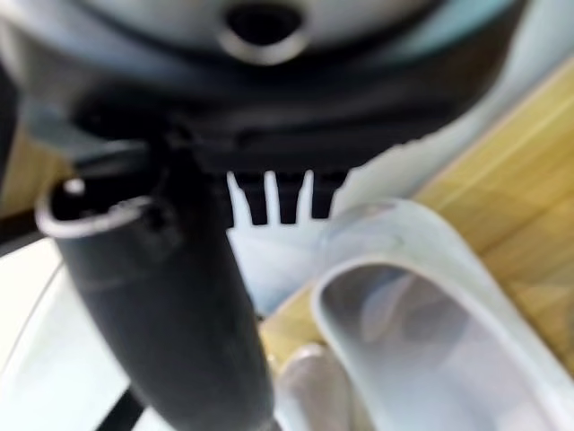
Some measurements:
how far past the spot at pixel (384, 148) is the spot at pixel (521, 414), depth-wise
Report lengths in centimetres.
by 6.6 centimetres

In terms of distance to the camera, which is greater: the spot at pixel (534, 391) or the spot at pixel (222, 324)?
The spot at pixel (534, 391), by depth.

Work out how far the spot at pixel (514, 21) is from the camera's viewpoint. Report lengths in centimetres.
It's 7.7 centimetres away.

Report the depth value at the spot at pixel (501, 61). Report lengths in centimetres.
6.4 centimetres or so.

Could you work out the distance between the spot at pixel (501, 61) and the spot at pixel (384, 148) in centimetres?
Looks like 3.7 centimetres.

